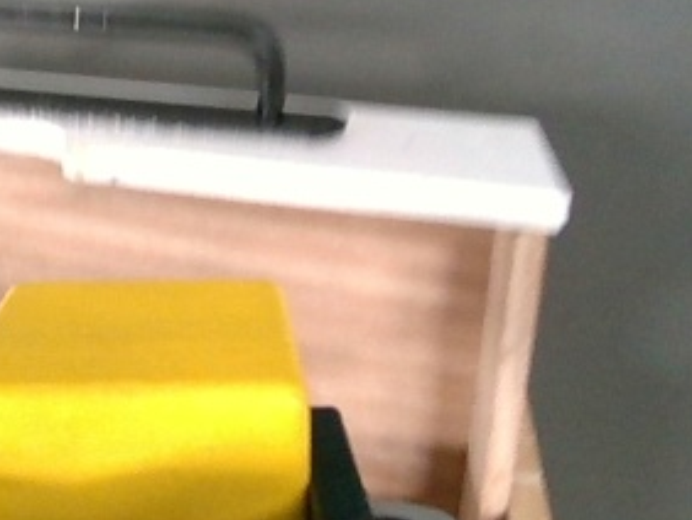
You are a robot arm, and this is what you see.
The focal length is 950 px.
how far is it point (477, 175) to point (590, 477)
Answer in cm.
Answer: 28.6 centimeters
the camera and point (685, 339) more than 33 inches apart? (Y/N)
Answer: N
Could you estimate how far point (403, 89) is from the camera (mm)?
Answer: 435 millimeters
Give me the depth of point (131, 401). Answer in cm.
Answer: 12.3 centimeters
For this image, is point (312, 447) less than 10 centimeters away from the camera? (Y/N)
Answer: N
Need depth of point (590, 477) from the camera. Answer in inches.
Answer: 20.1 inches
